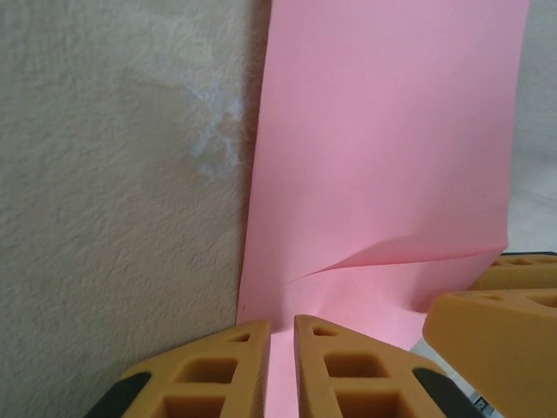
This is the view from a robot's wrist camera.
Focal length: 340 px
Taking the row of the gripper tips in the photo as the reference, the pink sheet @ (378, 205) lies above it.
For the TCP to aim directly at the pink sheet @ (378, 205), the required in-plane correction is 1.2 in right and 1.1 in up.
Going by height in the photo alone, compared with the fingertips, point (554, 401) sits lower.
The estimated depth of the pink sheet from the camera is 3.9 in.
